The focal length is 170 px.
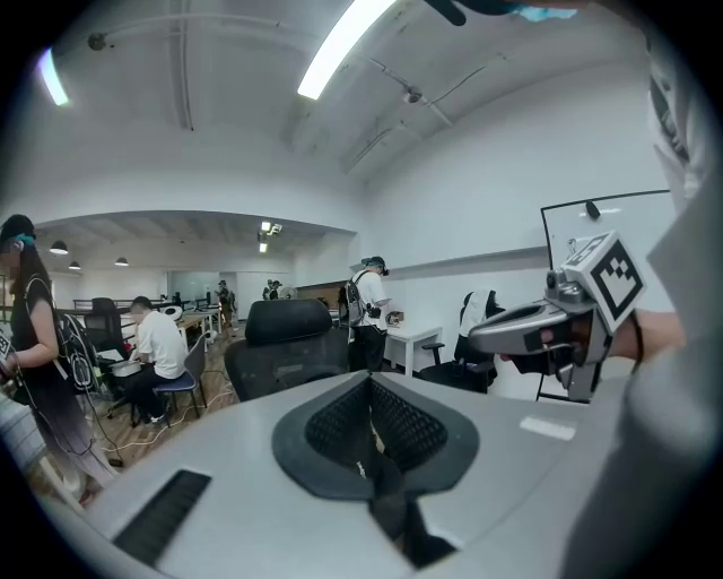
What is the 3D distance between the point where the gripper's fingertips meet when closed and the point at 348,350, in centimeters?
73.4

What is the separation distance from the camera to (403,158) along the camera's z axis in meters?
2.01

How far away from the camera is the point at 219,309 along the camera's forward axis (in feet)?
14.45

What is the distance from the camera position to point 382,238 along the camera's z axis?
2401 mm

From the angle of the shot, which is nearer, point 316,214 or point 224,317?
point 316,214

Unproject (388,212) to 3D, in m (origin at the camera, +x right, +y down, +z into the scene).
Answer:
(0.360, -1.087, 2.297)

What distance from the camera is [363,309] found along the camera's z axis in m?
1.64

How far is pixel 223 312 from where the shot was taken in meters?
4.50

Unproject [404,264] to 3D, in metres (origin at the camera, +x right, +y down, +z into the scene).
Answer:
(0.529, -0.302, 2.089)

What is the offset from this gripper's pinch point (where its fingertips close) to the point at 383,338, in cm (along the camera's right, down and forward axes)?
(19.9, 45.3, 154.5)

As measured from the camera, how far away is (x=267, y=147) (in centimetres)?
179.9

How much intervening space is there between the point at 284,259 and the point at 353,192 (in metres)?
3.94

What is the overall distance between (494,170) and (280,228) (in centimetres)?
418.5

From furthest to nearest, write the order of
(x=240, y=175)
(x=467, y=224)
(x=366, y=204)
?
(x=366, y=204)
(x=240, y=175)
(x=467, y=224)

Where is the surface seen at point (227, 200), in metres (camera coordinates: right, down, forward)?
(-1.633, -1.058, 1.607)

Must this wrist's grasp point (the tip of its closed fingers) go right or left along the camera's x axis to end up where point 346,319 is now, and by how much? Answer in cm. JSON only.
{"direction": "left", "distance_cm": 17.1}

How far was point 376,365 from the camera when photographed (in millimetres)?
1629

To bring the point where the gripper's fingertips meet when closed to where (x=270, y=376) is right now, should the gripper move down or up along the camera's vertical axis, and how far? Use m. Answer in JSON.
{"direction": "down", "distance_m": 0.278}

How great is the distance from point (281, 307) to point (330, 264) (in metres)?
3.32

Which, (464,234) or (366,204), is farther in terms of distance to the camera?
(366,204)

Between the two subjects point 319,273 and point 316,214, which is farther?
point 319,273

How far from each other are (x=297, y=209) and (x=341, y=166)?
1.14 m

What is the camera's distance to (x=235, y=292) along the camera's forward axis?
4907 mm

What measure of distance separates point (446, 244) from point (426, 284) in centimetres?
54.1

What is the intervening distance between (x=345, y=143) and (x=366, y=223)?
1.28m

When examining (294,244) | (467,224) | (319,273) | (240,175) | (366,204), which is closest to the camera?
(467,224)

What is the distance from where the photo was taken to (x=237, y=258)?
15.944 feet
